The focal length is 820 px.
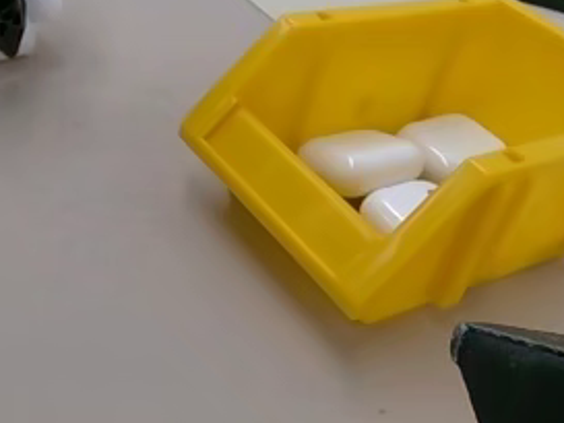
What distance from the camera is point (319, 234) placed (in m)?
0.302

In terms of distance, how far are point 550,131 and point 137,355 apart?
0.763ft

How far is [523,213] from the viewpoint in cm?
32.2

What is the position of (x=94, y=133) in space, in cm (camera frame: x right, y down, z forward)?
(-8.8, -3.7, 37.8)

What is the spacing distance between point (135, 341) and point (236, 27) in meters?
0.277

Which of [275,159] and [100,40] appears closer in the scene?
[275,159]

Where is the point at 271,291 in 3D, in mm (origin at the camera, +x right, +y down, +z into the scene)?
(-5, 31, 318)

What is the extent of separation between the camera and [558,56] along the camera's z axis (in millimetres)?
404

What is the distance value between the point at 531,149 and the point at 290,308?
0.101 meters

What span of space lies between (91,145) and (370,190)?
4.95 inches

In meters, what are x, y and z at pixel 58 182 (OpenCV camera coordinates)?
(-0.095, -0.013, 0.341)

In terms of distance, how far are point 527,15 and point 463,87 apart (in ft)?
0.140

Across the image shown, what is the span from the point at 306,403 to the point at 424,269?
2.55 inches

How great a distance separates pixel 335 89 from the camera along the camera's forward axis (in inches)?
14.99

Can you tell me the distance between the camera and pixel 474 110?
43.4 centimetres

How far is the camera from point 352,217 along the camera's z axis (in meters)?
0.299

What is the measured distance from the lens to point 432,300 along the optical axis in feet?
1.060

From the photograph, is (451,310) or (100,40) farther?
(100,40)

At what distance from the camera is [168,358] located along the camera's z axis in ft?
0.907

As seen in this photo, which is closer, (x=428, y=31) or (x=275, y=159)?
(x=275, y=159)

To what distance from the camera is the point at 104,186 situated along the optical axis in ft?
1.135
